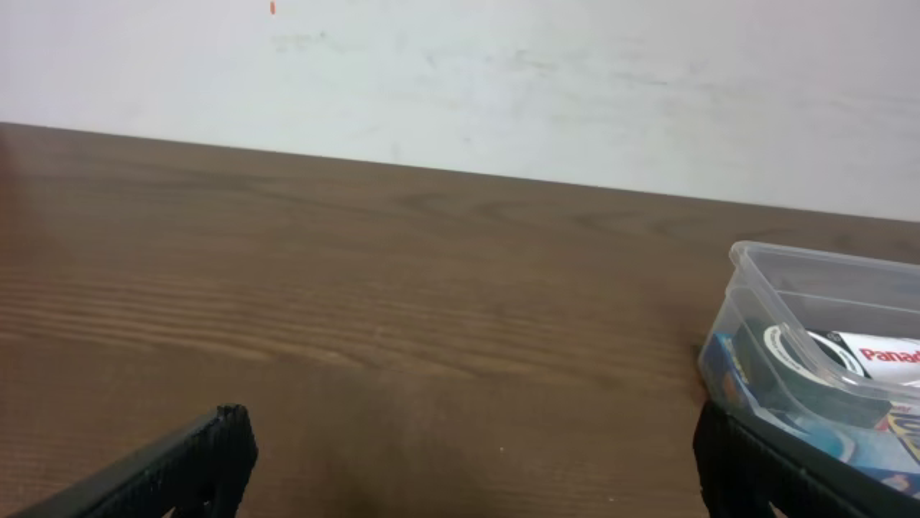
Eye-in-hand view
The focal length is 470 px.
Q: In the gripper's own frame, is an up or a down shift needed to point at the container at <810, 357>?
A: Down.
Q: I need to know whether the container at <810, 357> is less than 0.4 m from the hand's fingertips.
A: Yes.
